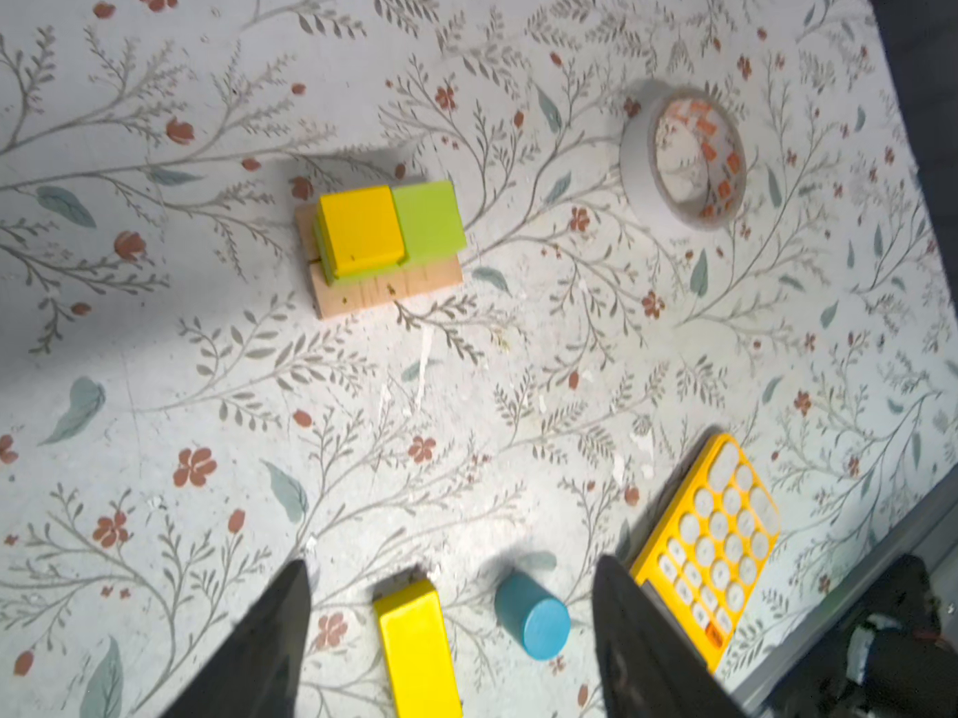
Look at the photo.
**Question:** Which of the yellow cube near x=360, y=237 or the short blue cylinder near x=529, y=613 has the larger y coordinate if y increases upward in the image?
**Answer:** the yellow cube

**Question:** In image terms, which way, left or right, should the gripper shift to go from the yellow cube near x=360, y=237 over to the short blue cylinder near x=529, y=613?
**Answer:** right

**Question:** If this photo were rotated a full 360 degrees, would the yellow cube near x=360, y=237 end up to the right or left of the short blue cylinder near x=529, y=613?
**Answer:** left

